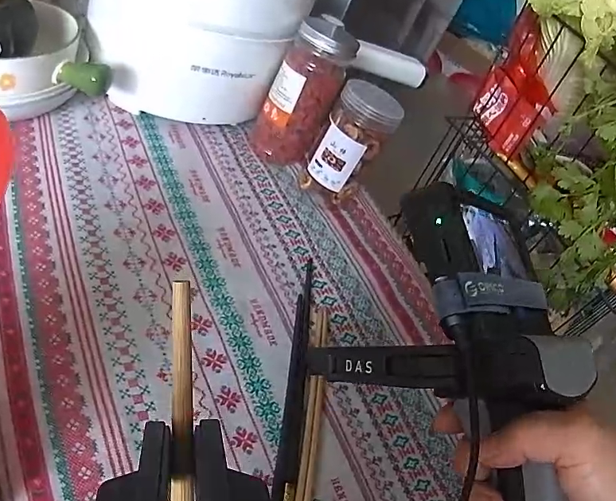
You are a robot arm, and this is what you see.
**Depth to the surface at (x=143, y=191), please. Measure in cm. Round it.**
40 centimeters from the camera.

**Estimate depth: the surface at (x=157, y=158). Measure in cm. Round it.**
Looks like 43 centimeters.

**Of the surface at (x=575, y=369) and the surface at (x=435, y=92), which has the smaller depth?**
It's the surface at (x=575, y=369).

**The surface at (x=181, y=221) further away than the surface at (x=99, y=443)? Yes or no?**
Yes

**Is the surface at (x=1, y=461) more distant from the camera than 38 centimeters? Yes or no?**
No

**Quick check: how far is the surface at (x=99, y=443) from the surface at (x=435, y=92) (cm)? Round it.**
Best guess: 249 centimeters.

